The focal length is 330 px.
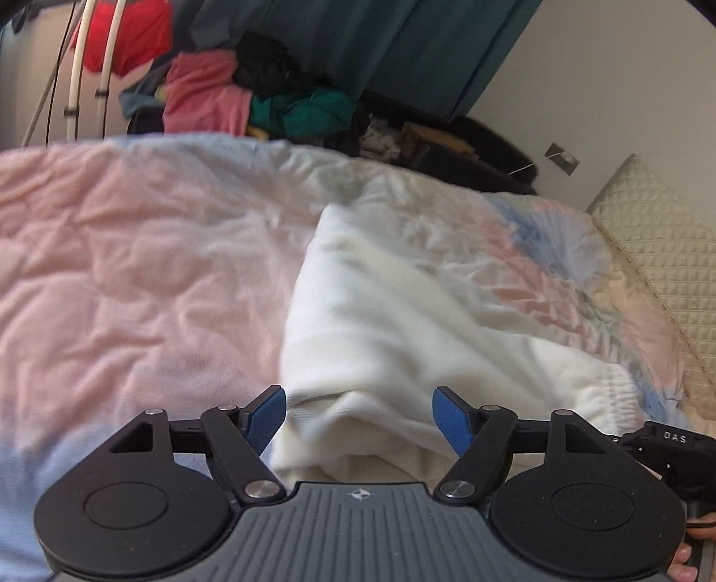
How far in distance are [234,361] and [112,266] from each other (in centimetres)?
13.5

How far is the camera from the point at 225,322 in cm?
23.7

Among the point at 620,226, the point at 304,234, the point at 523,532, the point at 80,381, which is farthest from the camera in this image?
the point at 620,226

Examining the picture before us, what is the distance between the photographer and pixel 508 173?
1.300m

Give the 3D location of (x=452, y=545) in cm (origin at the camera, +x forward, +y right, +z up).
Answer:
(4.5, 1.6, -4.0)

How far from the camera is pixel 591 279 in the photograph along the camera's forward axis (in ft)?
2.289

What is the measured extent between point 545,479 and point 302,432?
130 millimetres

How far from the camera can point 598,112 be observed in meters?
0.972

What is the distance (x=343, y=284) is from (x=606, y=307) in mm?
764

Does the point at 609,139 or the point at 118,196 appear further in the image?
the point at 609,139

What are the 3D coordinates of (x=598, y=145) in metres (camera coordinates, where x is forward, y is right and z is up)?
(1.012, 1.009, 0.695)

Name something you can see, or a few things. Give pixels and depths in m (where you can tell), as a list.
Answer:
- bed [134, 269]: 0.225 m
- white garment [403, 323]
- quilted headboard [662, 251]

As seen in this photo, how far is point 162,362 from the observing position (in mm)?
193

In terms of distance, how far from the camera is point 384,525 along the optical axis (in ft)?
0.168

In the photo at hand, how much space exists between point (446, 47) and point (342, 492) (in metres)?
1.809

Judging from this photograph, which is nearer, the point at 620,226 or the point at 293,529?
the point at 293,529

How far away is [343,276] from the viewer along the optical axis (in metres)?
0.237

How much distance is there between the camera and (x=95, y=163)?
24.9 cm
